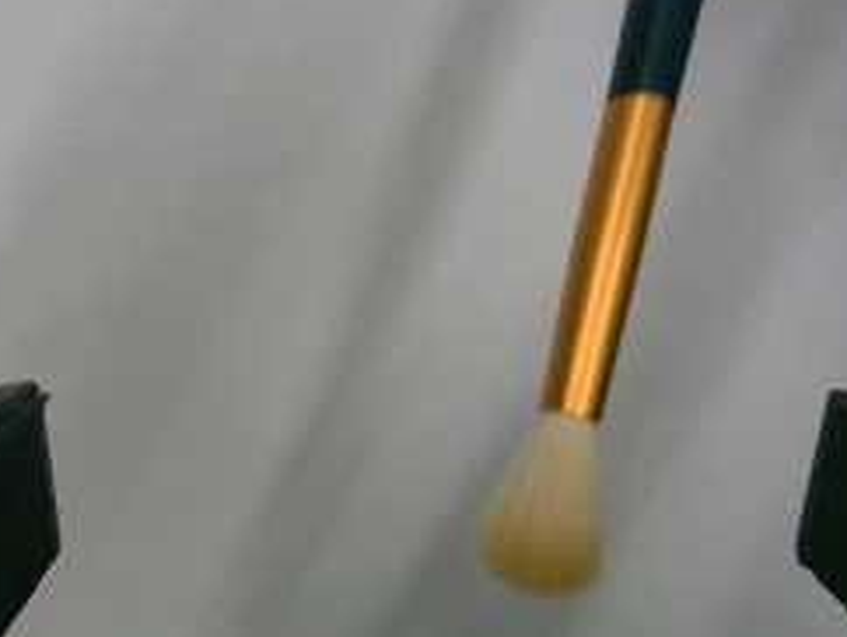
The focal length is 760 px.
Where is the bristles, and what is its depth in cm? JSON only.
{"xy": [547, 509], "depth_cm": 15.0}
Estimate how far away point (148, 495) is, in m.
0.156
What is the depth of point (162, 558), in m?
0.156
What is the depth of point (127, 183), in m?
0.155
